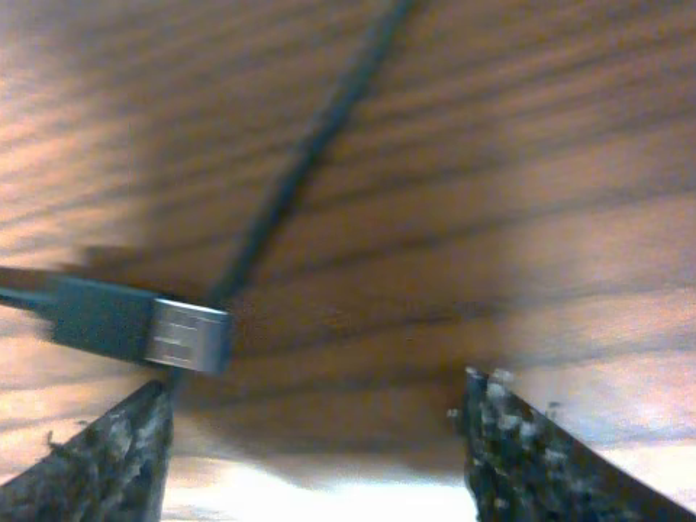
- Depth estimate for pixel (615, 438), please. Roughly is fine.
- Around 101 mm.
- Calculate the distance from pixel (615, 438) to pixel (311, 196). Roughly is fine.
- About 81 mm apart.
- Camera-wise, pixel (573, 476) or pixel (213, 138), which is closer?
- Closer: pixel (573, 476)
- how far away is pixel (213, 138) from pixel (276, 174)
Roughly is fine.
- That's roughly 16 mm.
